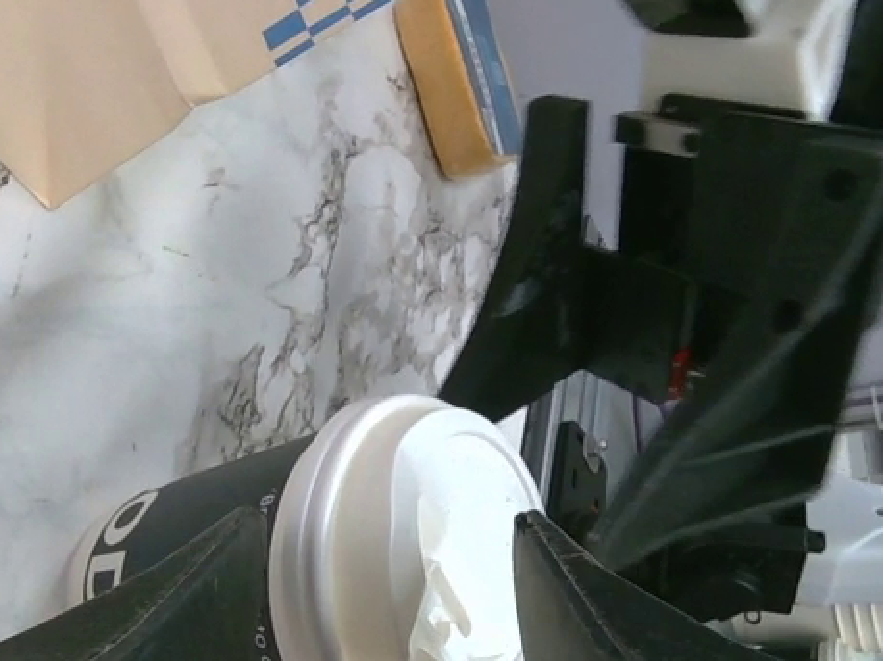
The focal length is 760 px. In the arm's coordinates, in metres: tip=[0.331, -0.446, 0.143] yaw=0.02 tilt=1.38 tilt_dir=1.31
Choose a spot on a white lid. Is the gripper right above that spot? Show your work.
White lid: pixel (389, 567)
Where the gripper would land: (386, 526)
Gap right in the picture ≈ 0.001 m
Gap up in the picture ≈ -0.008 m
Picture right, in the arm's axes = (cos(yaw), sin(yaw)) = (cos(0.02), sin(0.02)) = (1.000, 0.020)
Picture up, in the arm's axes = (-sin(yaw), cos(yaw)) = (-0.020, 1.000)
Move = gap right × picture right + gap up × picture up = 0.001 × (1.000, 0.020) + (-0.008) × (-0.020, 1.000) = (0.001, -0.008) m
Target = tip + move = (0.331, -0.446) + (0.001, -0.008) = (0.332, -0.454) m
Distance to move = √(0.001² + (-0.008)²) = 0.008 m
Lined up (within 0.02 m)? 0.008 < 0.02, so yes
